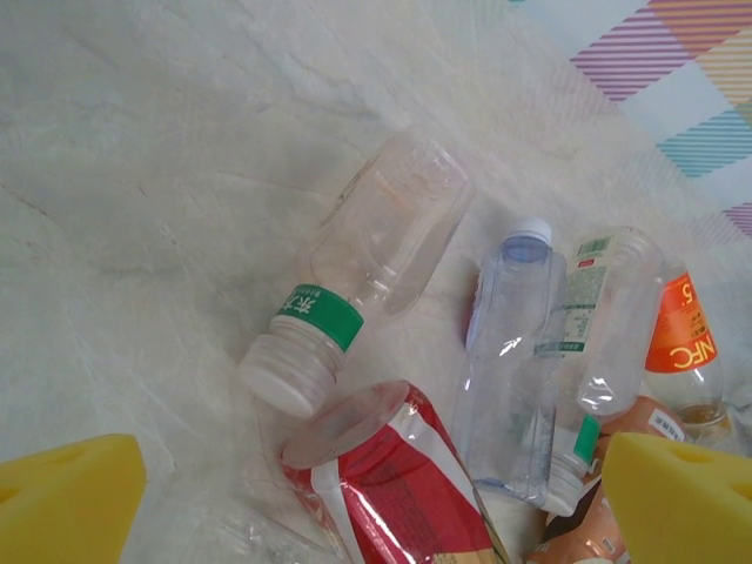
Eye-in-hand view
The side-to-side move that centers the gripper on the green-banded bottle @ <354, 270> is 0.3 inches left.
The lateral and vertical move bringing the gripper in line with the red-labelled bottle @ <387, 481> is 0.2 inches right and 2.9 inches down.
For the fingertips to be even with the red-labelled bottle @ <387, 481>, the arm must advance 2.3 inches.
From the viewpoint of this photo, the green-banded bottle @ <354, 270> is 8.3 inches away.
